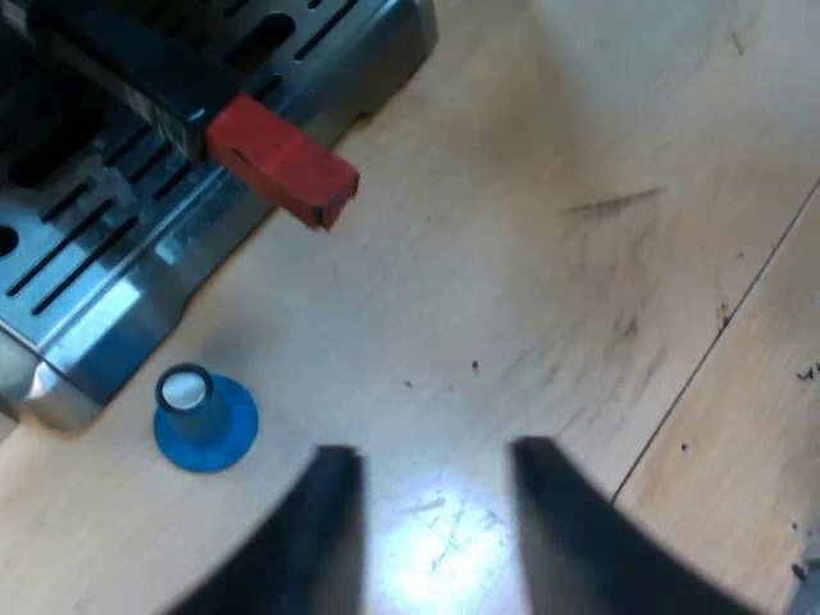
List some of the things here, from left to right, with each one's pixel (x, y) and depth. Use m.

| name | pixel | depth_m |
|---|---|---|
| slotted metal tray | [108, 232] | 0.379 |
| blue round knob | [204, 422] | 0.355 |
| red block | [274, 158] | 0.244 |

